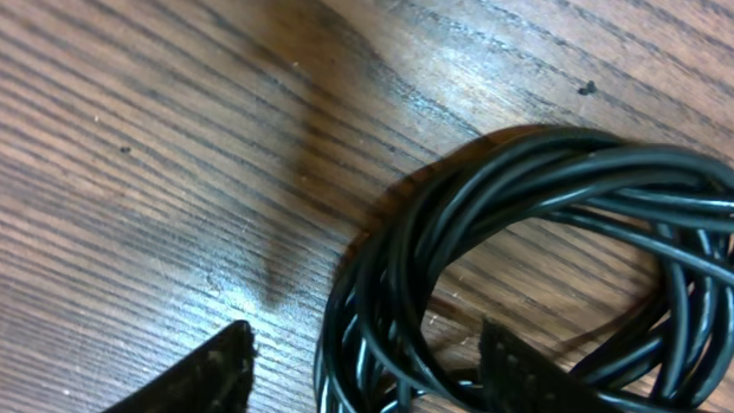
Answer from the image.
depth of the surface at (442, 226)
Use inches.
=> 3.6 inches
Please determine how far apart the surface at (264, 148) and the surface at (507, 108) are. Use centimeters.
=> 6.1 centimeters
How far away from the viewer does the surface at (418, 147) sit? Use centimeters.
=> 9.6 centimeters
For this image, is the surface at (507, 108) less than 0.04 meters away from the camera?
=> No
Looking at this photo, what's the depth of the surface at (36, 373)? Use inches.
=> 4.4 inches
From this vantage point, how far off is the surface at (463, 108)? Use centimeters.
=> 9.4 centimeters
